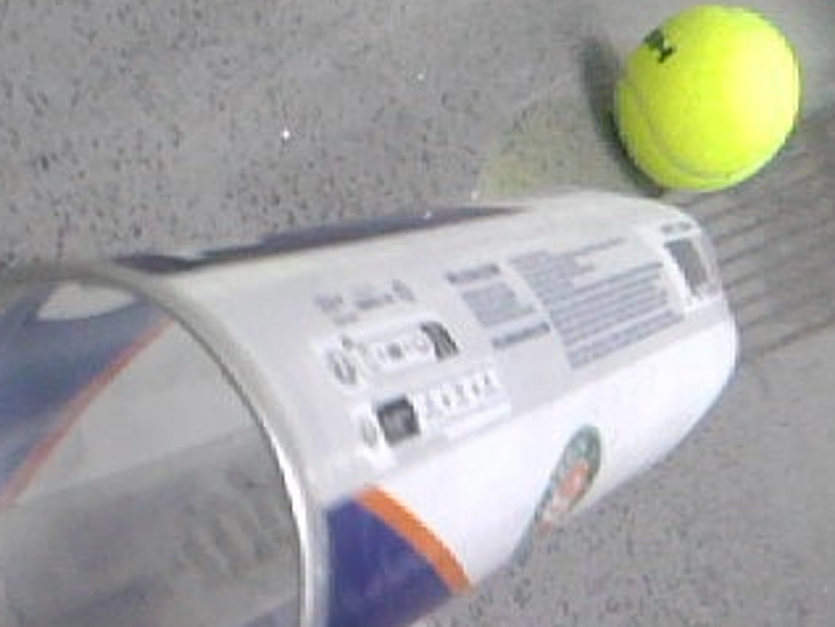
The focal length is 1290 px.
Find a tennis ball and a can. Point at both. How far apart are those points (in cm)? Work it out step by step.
Tennis ball: pixel (707, 93), depth ≈ 46.4 cm
Can: pixel (122, 572), depth ≈ 23.2 cm
Difference in the image plane ≈ 23.6 cm
Depth difference = 46.4 - 23.2 = 23.2 cm
Total distance = √(difference in the image plane² + depth difference²) = √(23.6² + 23.2²) = 33.1 cm
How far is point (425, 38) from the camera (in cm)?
40.5
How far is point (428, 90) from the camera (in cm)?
39.4
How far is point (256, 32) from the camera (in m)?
0.332
